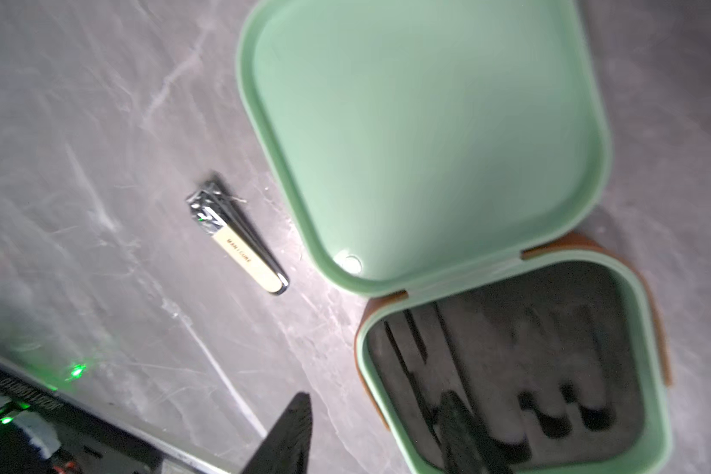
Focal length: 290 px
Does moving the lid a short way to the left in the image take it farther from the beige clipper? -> No.
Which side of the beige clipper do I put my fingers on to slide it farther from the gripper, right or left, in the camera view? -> Right.
